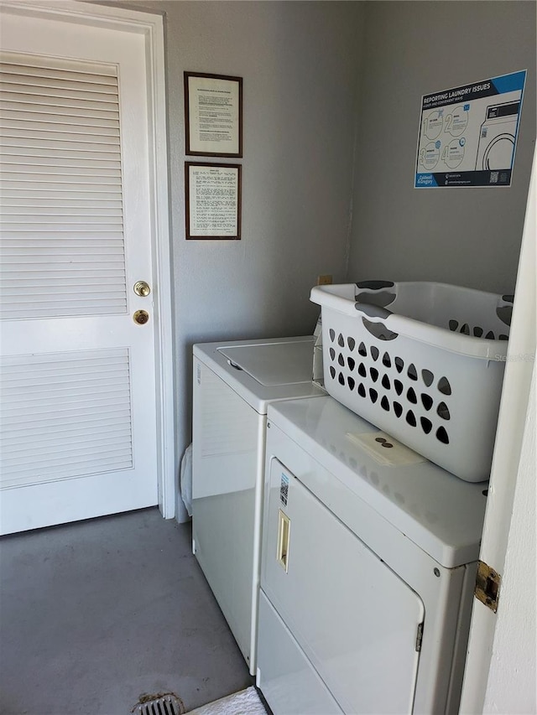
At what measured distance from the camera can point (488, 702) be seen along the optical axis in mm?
660

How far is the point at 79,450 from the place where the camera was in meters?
2.34

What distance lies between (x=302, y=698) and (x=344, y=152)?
203cm

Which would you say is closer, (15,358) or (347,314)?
(347,314)

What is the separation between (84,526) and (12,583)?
16.1 inches

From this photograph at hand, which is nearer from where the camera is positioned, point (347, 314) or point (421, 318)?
point (347, 314)

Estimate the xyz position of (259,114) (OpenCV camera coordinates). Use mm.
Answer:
(-36, -986, 2127)

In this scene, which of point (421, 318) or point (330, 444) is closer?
point (330, 444)

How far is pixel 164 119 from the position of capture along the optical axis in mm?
2010

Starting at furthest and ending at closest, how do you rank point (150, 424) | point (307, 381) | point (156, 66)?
point (150, 424)
point (156, 66)
point (307, 381)

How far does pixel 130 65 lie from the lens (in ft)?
6.63

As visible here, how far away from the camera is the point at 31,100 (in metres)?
1.94

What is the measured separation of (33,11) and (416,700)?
227 cm

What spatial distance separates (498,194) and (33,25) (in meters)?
1.71

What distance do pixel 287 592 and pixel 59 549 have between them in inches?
52.0

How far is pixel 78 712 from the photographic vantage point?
5.04 ft

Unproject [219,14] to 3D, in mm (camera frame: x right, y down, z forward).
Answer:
(-185, -1294, 1979)

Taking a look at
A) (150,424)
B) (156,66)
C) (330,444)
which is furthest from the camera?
(150,424)

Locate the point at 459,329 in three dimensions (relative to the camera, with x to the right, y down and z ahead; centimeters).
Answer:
(56, -8, 154)

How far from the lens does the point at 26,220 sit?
2029 millimetres

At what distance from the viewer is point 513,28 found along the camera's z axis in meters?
1.50

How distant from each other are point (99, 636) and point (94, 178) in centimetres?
170

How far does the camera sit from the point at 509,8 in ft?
4.94
